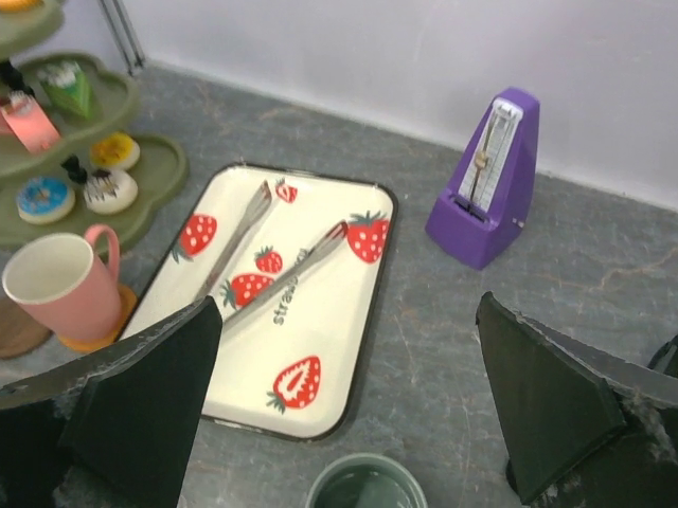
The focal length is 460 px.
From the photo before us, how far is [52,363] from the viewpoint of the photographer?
1.651 ft

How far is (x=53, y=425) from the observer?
0.221 ft

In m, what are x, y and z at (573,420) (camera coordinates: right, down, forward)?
(0.044, 0.031, 0.084)

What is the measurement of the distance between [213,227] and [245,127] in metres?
0.213

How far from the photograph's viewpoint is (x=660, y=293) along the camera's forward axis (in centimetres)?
52.8

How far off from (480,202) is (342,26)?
0.344 metres

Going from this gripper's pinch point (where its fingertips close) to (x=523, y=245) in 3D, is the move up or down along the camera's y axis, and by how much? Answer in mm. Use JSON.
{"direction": "up", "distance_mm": 29}

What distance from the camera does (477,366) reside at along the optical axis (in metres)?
0.482

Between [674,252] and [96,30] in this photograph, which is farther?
[96,30]

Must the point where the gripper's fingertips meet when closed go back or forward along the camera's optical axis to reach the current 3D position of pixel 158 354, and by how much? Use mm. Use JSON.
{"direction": "back", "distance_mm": 47}

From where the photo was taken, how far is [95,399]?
0.257ft

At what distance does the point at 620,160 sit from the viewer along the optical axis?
24.09 inches

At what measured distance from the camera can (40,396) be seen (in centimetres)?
7.2

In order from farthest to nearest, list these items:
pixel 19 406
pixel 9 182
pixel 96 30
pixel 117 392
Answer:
pixel 96 30 → pixel 9 182 → pixel 117 392 → pixel 19 406

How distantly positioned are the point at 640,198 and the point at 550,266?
0.198 meters

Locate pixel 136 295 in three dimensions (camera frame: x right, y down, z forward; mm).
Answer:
(-239, 49, 546)

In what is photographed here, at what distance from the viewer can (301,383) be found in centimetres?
47.4

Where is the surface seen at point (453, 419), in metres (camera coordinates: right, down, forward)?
(0.115, 0.165, 0.450)

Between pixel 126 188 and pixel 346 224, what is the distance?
0.986ft

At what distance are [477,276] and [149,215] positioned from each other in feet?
1.417

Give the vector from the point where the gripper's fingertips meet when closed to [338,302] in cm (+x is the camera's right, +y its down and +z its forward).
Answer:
(-0.3, 3.9, 38.3)

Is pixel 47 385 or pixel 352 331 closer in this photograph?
pixel 47 385

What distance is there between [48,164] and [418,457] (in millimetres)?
485

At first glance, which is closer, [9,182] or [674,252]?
[9,182]

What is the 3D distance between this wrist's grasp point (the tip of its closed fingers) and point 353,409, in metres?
0.341

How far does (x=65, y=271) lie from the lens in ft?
1.568

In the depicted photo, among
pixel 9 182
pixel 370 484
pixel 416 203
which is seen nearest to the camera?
pixel 370 484
